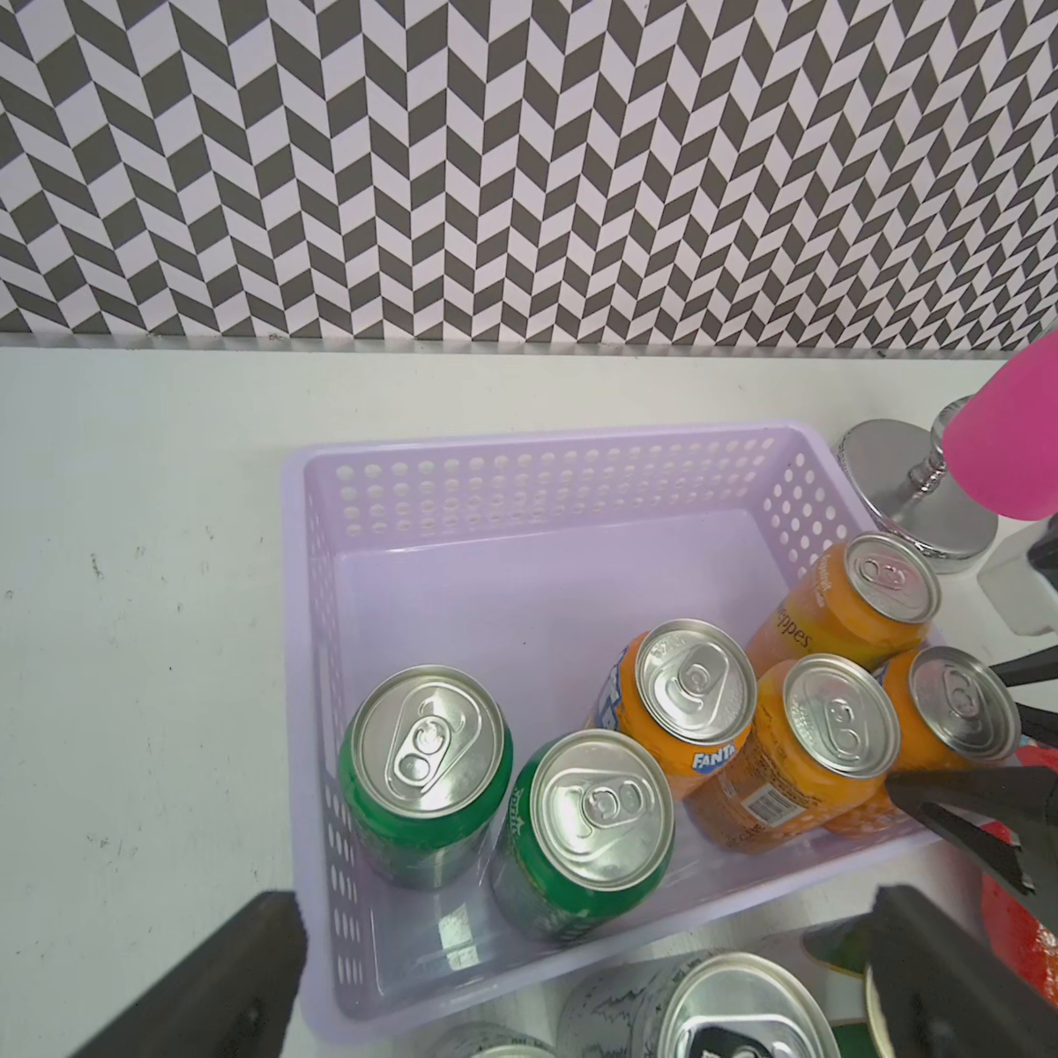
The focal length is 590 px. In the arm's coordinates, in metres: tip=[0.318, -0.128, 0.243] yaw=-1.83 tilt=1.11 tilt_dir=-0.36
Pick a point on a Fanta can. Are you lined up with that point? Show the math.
Fanta can: at (667, 725)
Spot straight below the gripper: (457, 983)
Error right in the picture ≈ 0.070 m
Error up in the picture ≈ 0.076 m
Picture right, in the arm's axes = (cos(yaw), sin(yaw)) = (cos(-1.83), sin(-1.83)) = (-0.256, -0.967)
Picture up, in the arm's axes = (-sin(yaw), cos(yaw)) = (0.967, -0.256)
Move = error right × picture right + error up × picture up = 0.070 × (-0.256, -0.967) + 0.076 × (0.967, -0.256) = (0.056, -0.087) m
New position = tip + move = (0.318, -0.128) + (0.056, -0.087) = (0.374, -0.215) m
Distance to move = √(0.056² + (-0.087)²) = 0.103 m
Lined up (within 0.02 m)? 0.103 ≥ 0.02, so no
